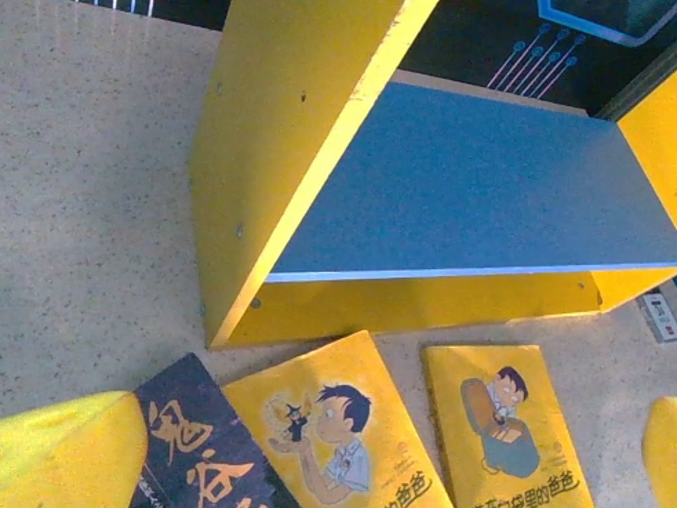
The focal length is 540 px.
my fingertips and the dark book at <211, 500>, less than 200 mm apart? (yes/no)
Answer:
No
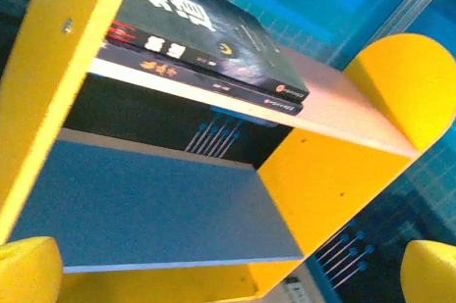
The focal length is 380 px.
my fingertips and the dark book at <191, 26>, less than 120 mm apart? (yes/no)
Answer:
No
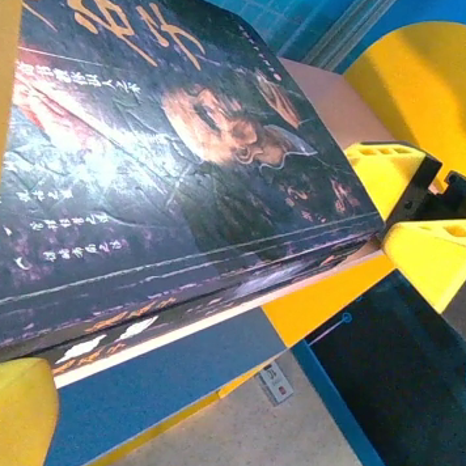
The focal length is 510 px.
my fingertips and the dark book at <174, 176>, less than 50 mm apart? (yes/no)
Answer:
No
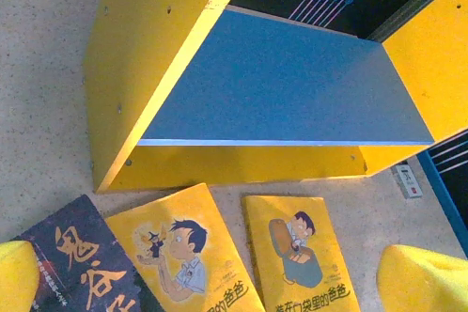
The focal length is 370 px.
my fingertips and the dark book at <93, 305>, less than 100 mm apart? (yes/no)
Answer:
No
